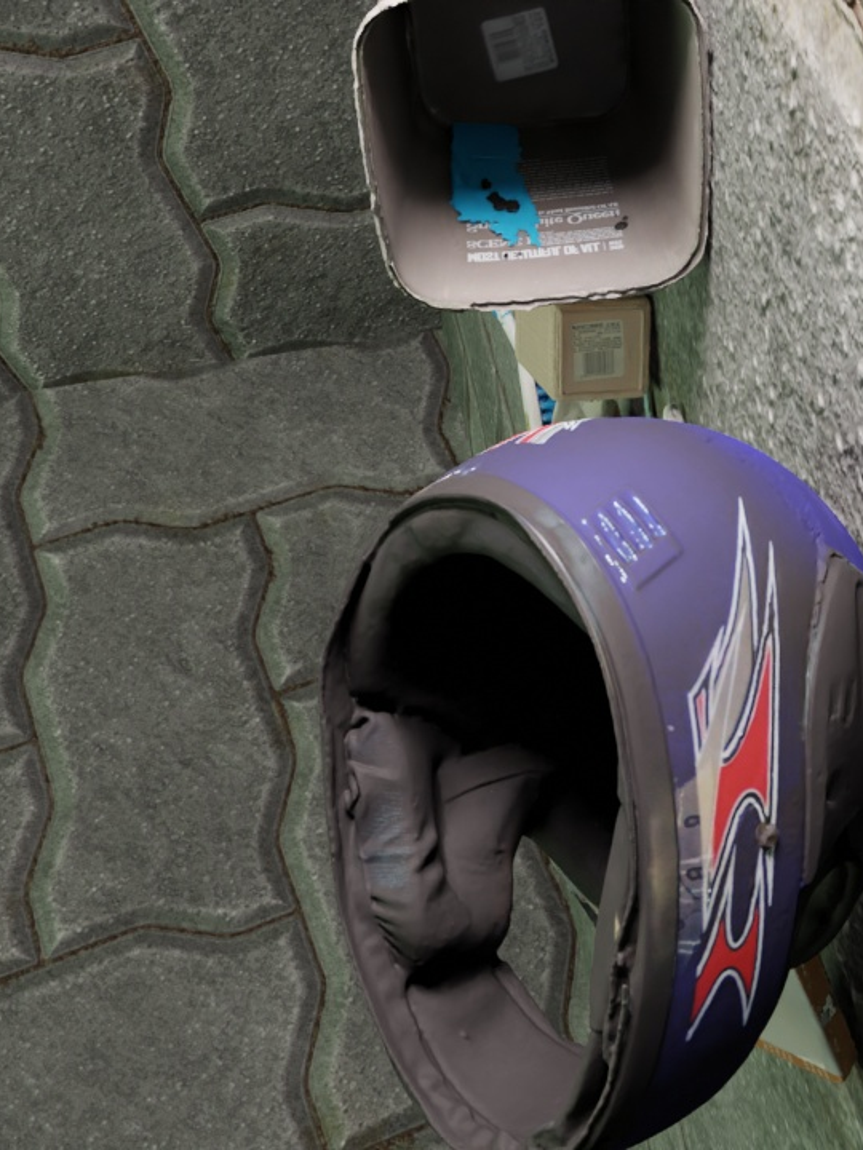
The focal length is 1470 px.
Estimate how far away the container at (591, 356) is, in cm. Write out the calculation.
Endpoints: (515, 349), (652, 349)
Real span ≈ 10.6 cm
Span in the image = 652 - 515 = 137 px
Distance = focal length × real span / span in the image = 1470 × 10.6 / 137 = 113.7 cm
